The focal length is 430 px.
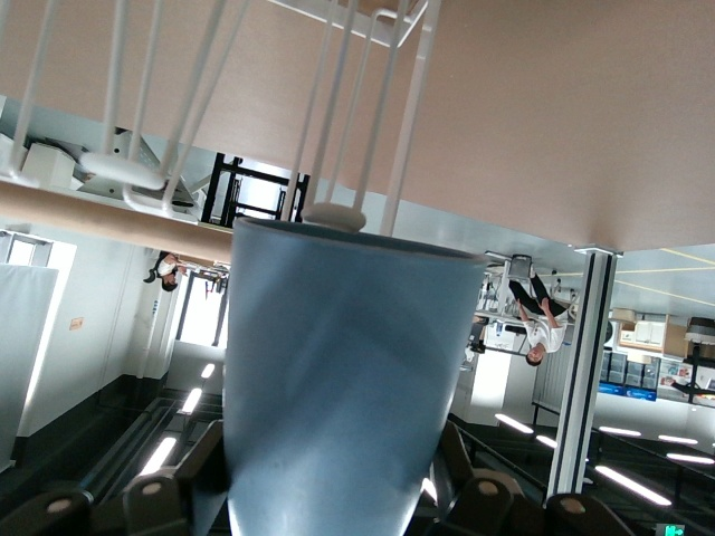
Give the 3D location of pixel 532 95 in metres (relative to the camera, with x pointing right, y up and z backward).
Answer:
(0.126, 0.131, -0.317)

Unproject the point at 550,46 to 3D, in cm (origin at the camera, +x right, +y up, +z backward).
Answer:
(11.4, 13.7, -25.9)

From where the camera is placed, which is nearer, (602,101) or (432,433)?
(432,433)

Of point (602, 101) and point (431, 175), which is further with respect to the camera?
point (431, 175)

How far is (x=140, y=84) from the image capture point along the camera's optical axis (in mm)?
426

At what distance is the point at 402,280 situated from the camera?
0.331ft

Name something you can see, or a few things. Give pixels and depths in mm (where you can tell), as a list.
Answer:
- cup (334, 369): 106 mm
- rack (404, 123)

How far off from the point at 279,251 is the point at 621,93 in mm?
299

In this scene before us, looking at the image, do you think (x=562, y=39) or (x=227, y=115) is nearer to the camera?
(x=562, y=39)

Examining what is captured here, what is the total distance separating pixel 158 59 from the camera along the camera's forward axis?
1.215 ft

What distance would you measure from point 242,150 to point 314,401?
0.531 m

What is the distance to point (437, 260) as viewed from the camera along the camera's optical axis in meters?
0.102

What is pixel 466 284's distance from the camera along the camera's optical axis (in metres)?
0.110

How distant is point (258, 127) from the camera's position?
483 millimetres

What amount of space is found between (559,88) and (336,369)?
0.940 ft

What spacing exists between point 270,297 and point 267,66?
11.87 inches

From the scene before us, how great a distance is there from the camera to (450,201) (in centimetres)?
64.2

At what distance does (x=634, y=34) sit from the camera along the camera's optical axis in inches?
9.33
